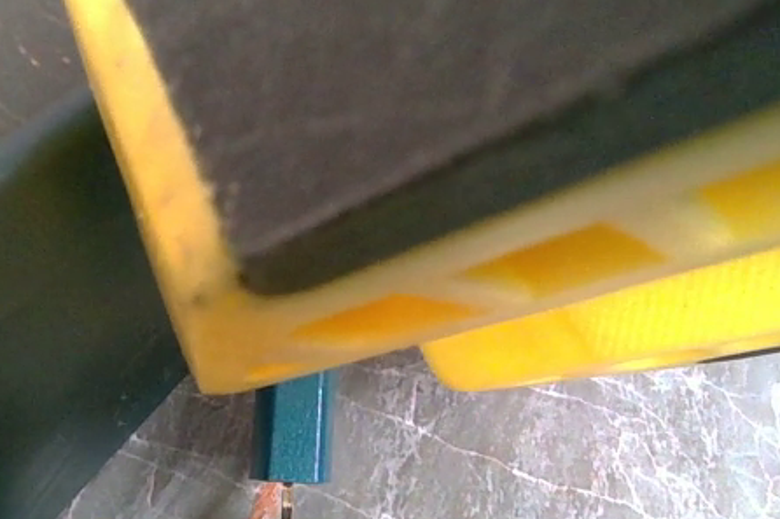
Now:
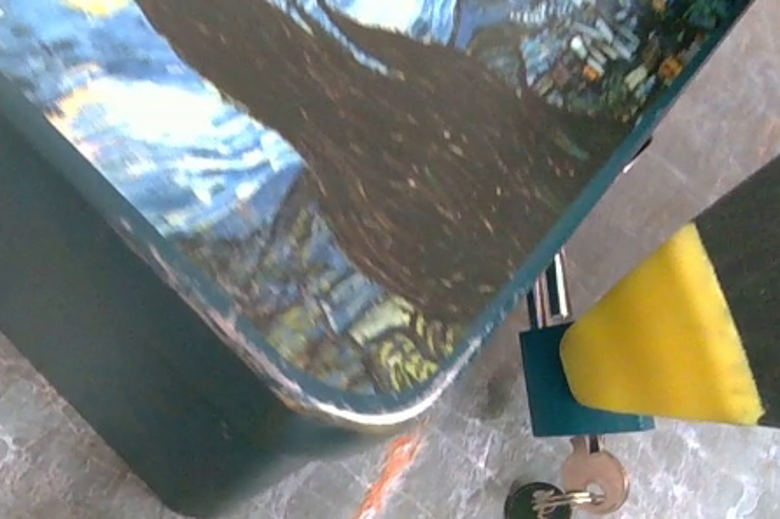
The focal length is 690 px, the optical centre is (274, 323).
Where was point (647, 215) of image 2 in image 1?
hidden
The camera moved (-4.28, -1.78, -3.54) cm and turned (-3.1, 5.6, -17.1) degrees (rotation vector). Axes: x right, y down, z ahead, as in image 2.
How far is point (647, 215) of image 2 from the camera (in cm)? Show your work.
Match in image 1: hidden, so can't triangulate
Depth ≈ 22.8 cm
